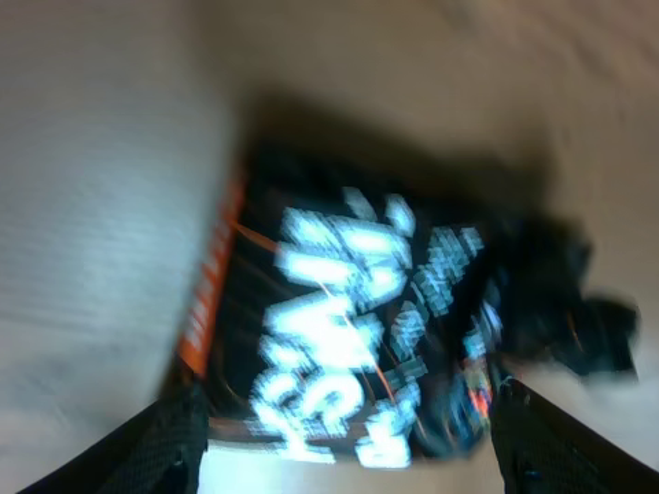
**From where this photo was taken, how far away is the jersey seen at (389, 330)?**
Approx. 20.7 centimeters.

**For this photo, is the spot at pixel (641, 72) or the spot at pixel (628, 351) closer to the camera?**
The spot at pixel (628, 351).

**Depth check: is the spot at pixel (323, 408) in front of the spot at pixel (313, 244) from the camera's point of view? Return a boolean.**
False

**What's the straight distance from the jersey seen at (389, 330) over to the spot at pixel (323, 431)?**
Approx. 6.5 centimeters.

